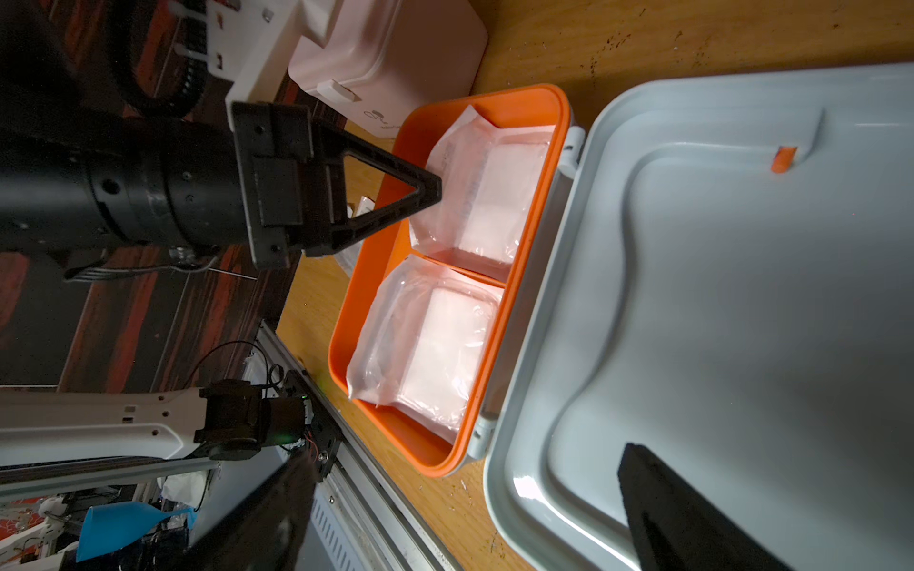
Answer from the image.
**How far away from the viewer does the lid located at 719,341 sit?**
13.7cm.

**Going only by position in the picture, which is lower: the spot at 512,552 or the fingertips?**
In the picture, the spot at 512,552 appears lower than the fingertips.

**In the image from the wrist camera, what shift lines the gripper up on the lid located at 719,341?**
Shift it 10.9cm to the right and 0.6cm up.

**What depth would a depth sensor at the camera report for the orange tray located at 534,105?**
Around 19.2cm.

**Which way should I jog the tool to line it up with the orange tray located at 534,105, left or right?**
Should be right.

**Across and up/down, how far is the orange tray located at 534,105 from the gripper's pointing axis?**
Move 4.1cm to the right and 9.1cm up.

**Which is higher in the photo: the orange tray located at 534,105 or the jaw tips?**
In the photo, the orange tray located at 534,105 appears higher than the jaw tips.

